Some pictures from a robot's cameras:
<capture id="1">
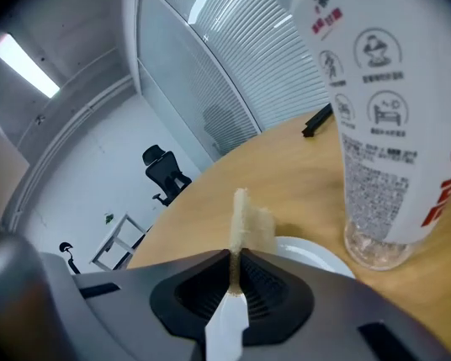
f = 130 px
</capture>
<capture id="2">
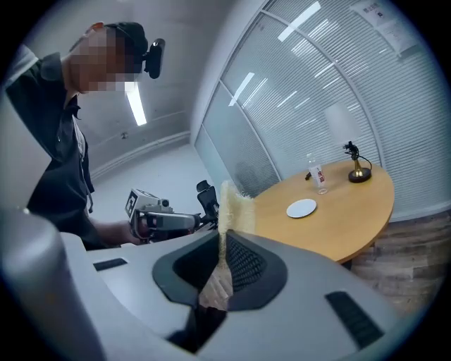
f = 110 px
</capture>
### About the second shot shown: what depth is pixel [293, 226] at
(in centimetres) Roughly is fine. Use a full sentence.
Looking through the camera, pixel [293, 226] is about 39 cm away.

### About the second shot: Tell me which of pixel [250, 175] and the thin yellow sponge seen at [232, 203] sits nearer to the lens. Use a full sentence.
Of pixel [250, 175] and the thin yellow sponge seen at [232, 203], the camera is closer to the thin yellow sponge seen at [232, 203].

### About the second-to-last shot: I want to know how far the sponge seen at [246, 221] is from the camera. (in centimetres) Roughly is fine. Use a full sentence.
The sponge seen at [246, 221] appears at a camera distance of 11 cm.

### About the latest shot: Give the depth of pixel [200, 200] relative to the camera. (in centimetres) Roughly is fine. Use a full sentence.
From where the picture was taken, pixel [200, 200] is about 202 cm away.

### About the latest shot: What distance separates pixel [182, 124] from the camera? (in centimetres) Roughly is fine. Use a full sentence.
From where the picture was taken, pixel [182, 124] is about 295 cm away.

